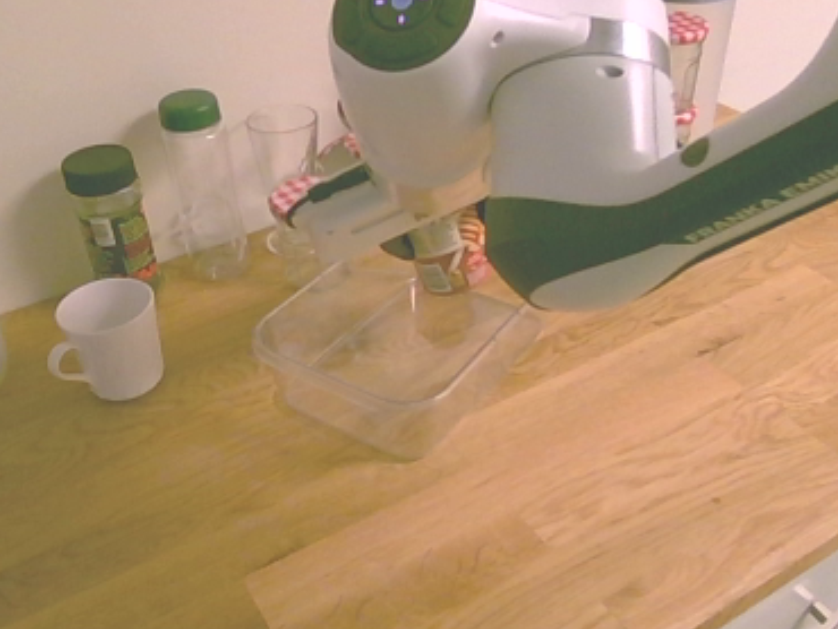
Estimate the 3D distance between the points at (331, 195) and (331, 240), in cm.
4.3
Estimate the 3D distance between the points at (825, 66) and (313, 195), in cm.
32.4
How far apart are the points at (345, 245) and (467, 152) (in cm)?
15.2
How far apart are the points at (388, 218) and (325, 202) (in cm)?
5.5
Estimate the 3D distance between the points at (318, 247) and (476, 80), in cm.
22.0
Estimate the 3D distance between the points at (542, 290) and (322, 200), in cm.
19.0
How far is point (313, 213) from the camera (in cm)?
60.1
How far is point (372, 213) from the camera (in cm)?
61.0
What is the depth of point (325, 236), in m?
0.612
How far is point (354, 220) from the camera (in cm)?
60.7
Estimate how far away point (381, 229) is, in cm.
64.4
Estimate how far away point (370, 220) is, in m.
0.626
